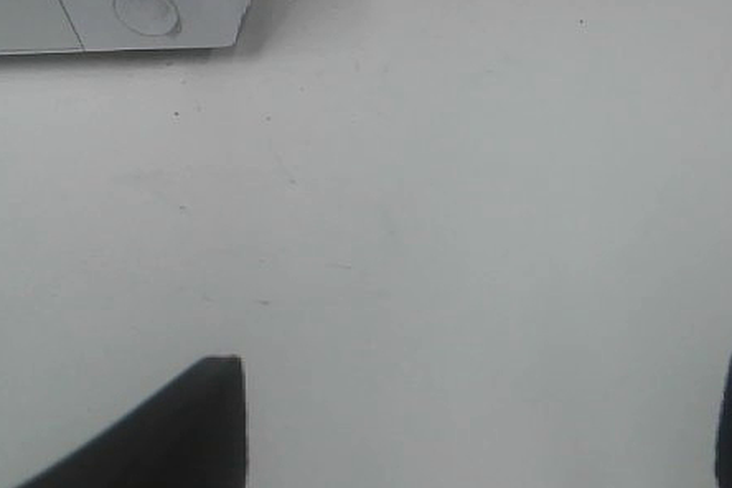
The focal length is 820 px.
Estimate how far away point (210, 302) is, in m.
0.41
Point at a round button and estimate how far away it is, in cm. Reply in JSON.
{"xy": [144, 9], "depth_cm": 49.2}
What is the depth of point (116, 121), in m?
0.50
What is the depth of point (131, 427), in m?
0.09
